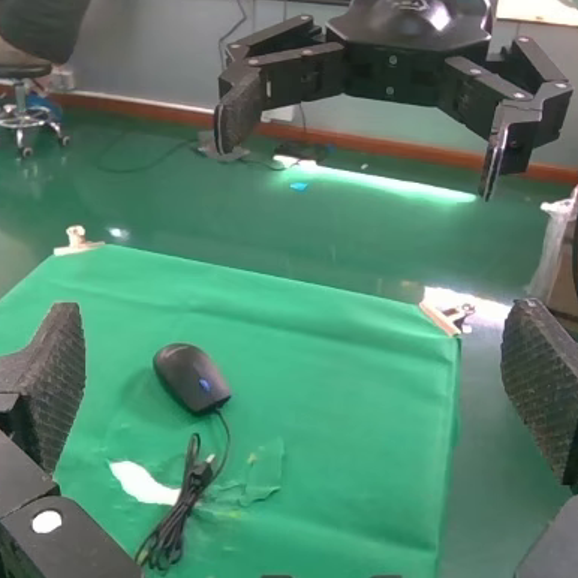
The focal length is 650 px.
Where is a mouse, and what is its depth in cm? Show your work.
Pixel: (189, 375)
Endpoints: (171, 394), (212, 360)
Size in pixels = √((212 - 171)² + (394 - 360)²) = 53 px
Physical size ≈ 6.1 cm
Depth = focal length × physical size / size in pixels = 650 × 6.1 / 53 = 74.8 cm
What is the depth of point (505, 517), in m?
1.56
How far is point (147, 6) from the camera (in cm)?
347.1
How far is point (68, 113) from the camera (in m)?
3.82
